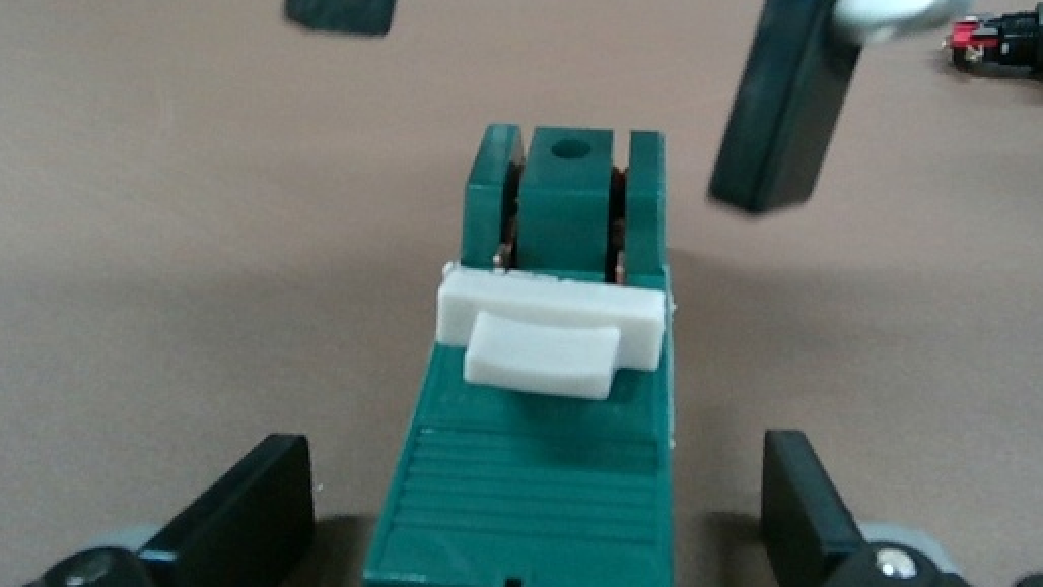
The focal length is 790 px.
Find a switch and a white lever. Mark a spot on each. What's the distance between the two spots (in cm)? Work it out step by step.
Switch: pixel (536, 468), depth ≈ 12.0 cm
White lever: pixel (544, 336), depth ≈ 12.6 cm
Offset across the image ≈ 1.9 cm
Depth offset = 12.6 − 12.0 = 0.6 cm
Total distance = √(offset across the image² + depth offset²) = √(1.9² + 0.6²) = 2.0 cm
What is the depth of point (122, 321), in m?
0.198
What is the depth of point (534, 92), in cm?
31.1
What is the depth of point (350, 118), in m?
0.291
